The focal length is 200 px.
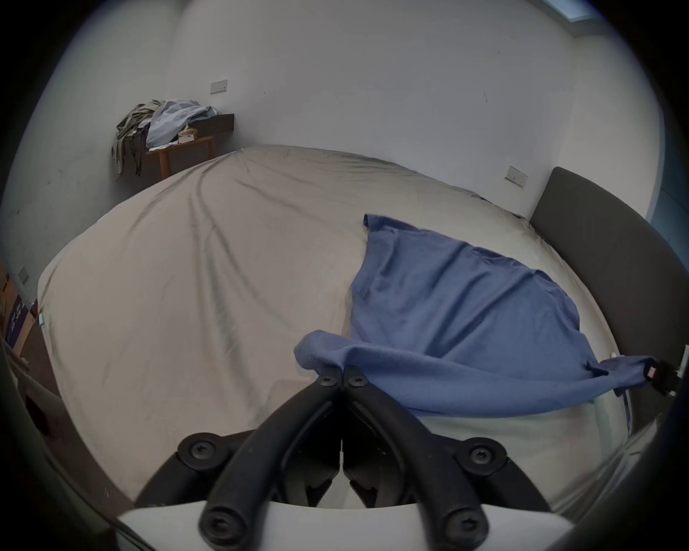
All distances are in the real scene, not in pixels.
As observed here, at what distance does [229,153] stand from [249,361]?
1132 millimetres

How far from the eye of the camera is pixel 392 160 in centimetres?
109.9

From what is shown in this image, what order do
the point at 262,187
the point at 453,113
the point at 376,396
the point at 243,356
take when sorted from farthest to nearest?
the point at 453,113
the point at 262,187
the point at 243,356
the point at 376,396

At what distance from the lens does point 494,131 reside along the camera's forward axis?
79.6 cm

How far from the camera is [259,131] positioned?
43.14 inches

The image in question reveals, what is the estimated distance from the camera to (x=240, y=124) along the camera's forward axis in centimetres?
107.3

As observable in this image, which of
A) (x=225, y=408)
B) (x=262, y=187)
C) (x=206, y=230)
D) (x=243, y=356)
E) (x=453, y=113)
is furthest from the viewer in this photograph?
(x=453, y=113)

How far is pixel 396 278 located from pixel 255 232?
25.2 cm

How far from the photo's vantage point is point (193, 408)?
129mm

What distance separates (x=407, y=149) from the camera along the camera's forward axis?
1.032 m

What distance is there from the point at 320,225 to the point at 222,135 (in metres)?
1.503

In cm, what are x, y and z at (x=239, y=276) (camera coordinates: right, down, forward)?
(-14.4, -0.1, 25.6)

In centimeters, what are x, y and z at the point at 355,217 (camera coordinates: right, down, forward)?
(2.4, -13.3, 44.5)

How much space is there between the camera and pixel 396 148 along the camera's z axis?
104.3 centimetres

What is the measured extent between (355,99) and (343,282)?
47.50 inches

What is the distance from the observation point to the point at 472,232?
0.541 metres

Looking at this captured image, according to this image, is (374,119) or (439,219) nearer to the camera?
(439,219)

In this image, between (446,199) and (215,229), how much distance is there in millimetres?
843

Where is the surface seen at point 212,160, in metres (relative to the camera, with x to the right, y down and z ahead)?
(-0.610, -0.536, 0.714)

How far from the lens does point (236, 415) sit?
0.137 meters

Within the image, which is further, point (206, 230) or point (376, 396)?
point (206, 230)

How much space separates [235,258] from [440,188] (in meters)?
1.003

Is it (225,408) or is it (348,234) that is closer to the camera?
(225,408)
